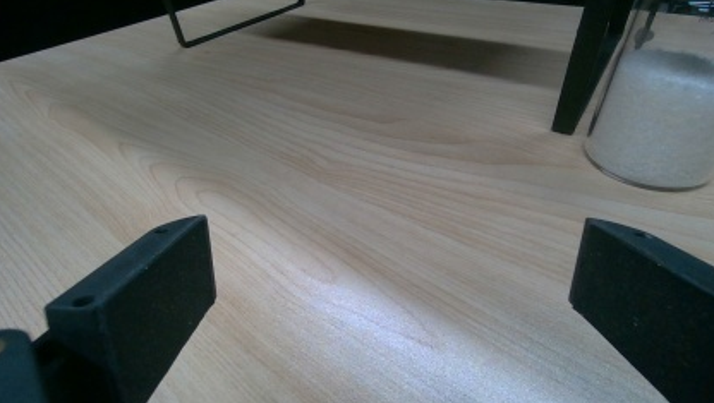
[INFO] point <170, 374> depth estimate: 12.2 cm
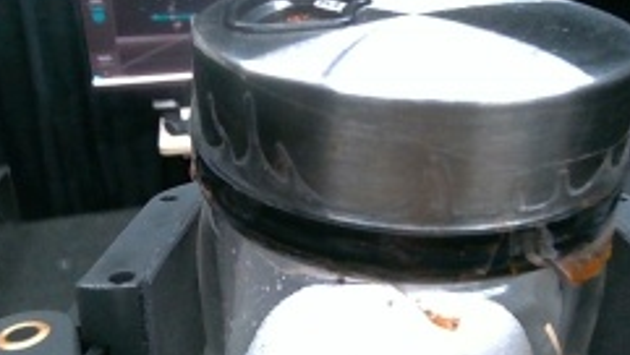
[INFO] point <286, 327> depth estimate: 7.2 cm
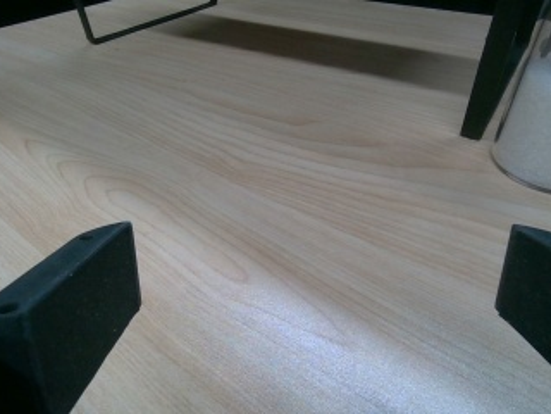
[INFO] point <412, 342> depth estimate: 12.5 cm
